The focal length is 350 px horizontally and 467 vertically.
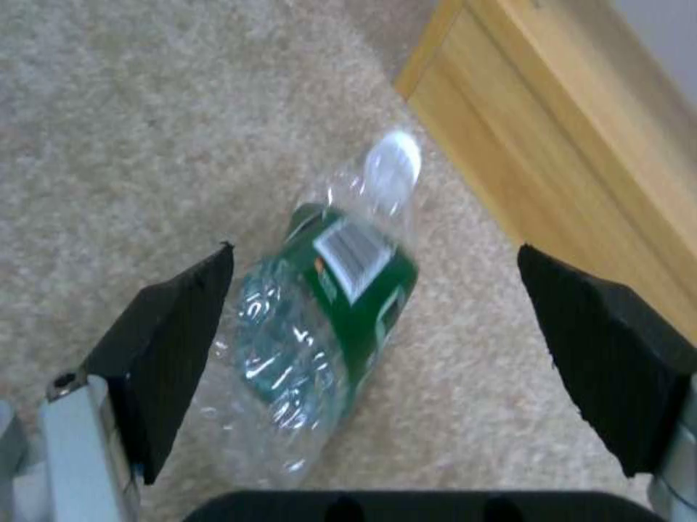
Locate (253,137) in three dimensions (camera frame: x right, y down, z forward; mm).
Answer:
(-57, -56, 211)

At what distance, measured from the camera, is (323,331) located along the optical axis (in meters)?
0.12

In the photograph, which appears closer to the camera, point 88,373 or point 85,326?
point 88,373

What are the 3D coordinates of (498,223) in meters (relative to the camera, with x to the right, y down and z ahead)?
(0.126, -0.024, 0.295)

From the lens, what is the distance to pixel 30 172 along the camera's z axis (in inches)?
5.79

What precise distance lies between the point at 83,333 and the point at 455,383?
0.19 m

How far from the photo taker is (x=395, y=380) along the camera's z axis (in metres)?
0.19

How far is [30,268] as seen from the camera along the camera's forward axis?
13.5 cm

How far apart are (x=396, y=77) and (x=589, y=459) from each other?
0.871 feet

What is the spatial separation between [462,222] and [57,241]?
9.76 inches

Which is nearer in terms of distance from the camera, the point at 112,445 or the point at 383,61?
the point at 112,445

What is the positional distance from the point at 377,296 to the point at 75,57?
0.18 meters

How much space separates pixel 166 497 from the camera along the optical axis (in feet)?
0.42

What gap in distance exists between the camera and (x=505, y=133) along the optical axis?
10.47 inches

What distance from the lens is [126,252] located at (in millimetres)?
153

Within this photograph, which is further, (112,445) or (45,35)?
(45,35)

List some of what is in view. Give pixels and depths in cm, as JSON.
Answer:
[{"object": "bottle", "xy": [326, 326], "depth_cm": 12.5}]

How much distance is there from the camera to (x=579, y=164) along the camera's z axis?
0.803ft
